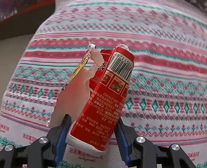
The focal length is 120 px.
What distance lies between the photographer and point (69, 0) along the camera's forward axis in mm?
276

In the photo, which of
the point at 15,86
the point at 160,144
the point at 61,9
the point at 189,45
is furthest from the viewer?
the point at 61,9

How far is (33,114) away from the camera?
0.142 metres

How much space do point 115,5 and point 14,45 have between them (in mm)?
747

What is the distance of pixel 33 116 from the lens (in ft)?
0.463

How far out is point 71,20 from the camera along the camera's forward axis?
0.219 meters

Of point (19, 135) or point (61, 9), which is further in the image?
point (61, 9)

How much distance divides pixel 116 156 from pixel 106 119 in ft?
0.212

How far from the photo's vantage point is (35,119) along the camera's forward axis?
0.456 ft

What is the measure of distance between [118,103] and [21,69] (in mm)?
181

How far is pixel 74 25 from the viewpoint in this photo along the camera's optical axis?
21.2 centimetres

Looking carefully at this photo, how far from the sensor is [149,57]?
17.4 cm

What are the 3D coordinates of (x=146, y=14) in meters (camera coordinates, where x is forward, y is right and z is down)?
(0.213, 0.093, -0.146)

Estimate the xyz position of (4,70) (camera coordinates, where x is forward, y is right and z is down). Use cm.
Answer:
(54.8, -60.1, -8.8)

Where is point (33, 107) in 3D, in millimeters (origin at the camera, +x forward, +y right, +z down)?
(146, -97, 32)

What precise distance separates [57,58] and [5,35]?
2.699 feet

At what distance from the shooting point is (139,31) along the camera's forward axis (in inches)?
7.73

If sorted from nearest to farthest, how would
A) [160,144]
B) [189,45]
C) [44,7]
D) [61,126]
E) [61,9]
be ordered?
[61,126], [160,144], [189,45], [61,9], [44,7]

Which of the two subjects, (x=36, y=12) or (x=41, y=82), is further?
(x=36, y=12)

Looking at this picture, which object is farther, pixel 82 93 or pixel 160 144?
pixel 160 144

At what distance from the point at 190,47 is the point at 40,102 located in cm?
27.8

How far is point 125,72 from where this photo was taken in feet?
0.306

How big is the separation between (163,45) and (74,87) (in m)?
0.172
